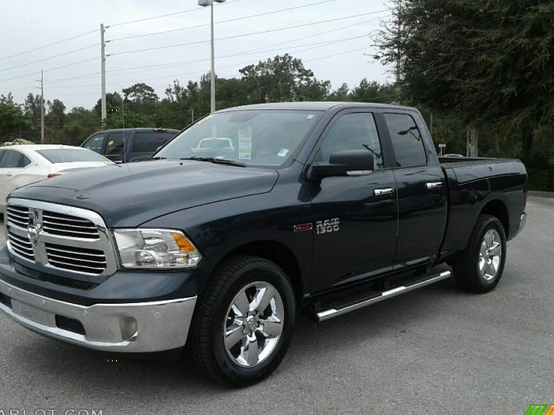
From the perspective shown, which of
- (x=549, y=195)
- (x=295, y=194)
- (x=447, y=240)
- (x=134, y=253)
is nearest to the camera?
(x=134, y=253)

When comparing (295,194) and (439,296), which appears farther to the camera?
(439,296)

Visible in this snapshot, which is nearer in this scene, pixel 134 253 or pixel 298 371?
pixel 134 253

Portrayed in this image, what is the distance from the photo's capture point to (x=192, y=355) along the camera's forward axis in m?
3.64

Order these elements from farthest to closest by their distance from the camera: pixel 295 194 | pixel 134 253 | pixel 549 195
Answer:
pixel 549 195
pixel 295 194
pixel 134 253

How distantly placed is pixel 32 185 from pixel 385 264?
111 inches

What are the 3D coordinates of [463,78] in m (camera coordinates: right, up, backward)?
(6.17, 4.29, -19.66)

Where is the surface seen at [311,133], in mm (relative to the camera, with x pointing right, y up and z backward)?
(261, 567, -4535)

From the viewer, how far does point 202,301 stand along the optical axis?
11.8 ft

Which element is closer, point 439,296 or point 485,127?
point 439,296

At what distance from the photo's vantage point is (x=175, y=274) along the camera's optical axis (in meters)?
3.46

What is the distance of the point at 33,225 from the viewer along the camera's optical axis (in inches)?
150

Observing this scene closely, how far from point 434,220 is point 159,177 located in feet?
8.77

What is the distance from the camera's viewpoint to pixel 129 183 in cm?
388

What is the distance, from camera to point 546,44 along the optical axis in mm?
16700

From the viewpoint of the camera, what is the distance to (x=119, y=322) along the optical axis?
3.38 metres

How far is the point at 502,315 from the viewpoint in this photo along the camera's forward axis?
222 inches

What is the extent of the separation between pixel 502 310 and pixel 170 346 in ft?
12.0

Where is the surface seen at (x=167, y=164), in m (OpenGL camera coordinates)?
(-0.84, 0.33, -4.54)

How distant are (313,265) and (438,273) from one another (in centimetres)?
192

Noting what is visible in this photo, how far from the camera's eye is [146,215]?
3484 millimetres

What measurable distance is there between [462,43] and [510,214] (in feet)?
45.3

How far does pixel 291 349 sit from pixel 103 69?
3920cm
